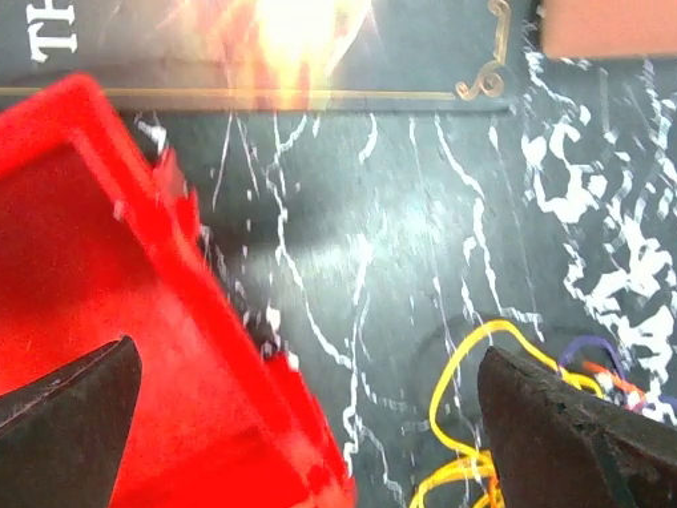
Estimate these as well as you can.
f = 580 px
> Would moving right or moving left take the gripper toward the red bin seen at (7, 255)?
left
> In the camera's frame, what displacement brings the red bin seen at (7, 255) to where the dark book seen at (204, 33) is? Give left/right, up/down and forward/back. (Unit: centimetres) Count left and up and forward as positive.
(-7.3, 7.1, -1.7)
